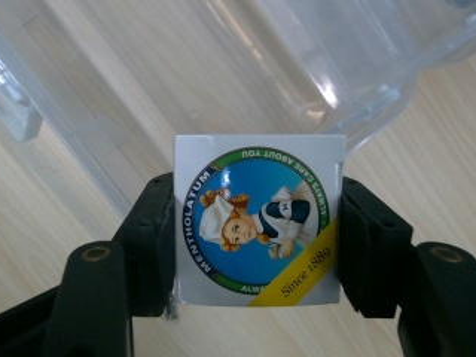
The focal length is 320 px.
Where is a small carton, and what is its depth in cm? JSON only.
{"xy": [258, 182], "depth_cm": 8.6}
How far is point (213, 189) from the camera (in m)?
0.087
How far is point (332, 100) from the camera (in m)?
0.290
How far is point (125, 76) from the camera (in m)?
0.269
